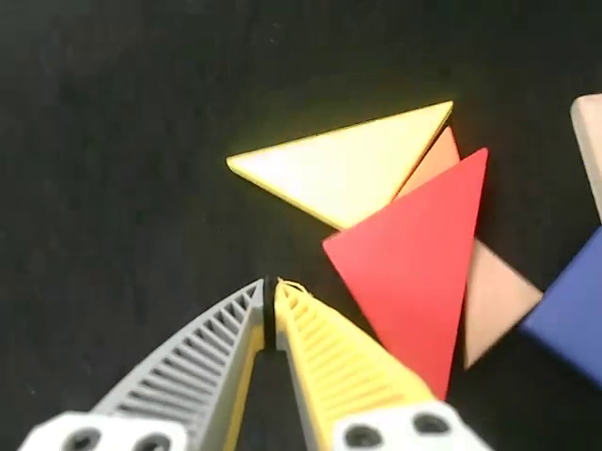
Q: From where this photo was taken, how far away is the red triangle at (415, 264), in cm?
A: 13.9 cm
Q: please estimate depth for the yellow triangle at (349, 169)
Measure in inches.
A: 6.6 in
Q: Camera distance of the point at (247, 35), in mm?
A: 209 mm
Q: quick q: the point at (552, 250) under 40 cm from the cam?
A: yes
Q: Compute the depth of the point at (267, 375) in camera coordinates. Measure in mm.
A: 151 mm
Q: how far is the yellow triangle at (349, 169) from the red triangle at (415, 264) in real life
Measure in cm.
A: 4.9 cm
